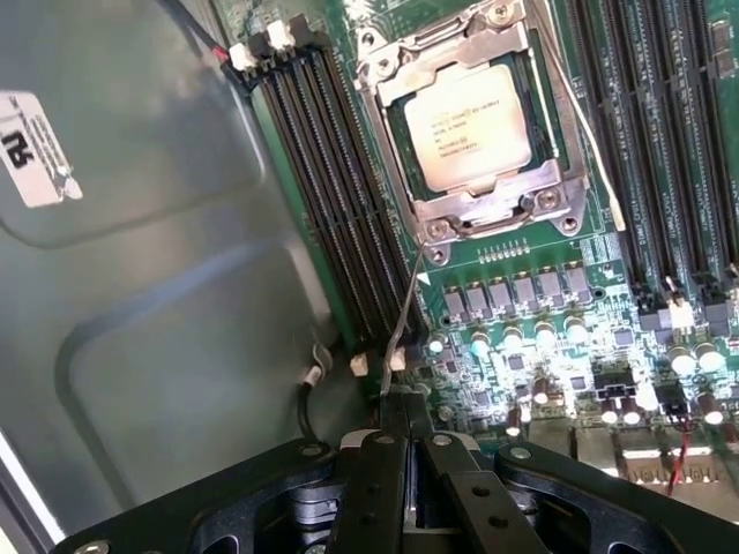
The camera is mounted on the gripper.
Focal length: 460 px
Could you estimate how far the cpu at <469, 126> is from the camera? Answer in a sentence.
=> The camera sees the cpu at <469, 126> at a depth of 6.9 in.
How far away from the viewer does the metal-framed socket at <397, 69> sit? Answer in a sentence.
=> The metal-framed socket at <397, 69> is at a depth of 7.1 in.
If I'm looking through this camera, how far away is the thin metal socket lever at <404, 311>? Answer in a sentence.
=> Looking through the camera, the thin metal socket lever at <404, 311> is about 8.5 in away.
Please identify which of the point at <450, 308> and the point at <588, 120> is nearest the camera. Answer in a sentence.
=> Of the point at <450, 308> and the point at <588, 120>, the shallower in depth is the point at <588, 120>.
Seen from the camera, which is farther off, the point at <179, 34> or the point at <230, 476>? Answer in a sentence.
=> Between the point at <230, 476> and the point at <179, 34>, the one that lies farther from the camera is the point at <179, 34>.
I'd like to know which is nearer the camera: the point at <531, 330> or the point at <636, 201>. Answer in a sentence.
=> Of the point at <531, 330> and the point at <636, 201>, the shallower in depth is the point at <636, 201>.
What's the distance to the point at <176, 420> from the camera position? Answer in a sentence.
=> The point at <176, 420> appears at a camera distance of 5.9 in.
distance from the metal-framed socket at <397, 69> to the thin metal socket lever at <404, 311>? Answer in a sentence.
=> Measured point to point, the metal-framed socket at <397, 69> and the thin metal socket lever at <404, 311> are 4.1 in apart.
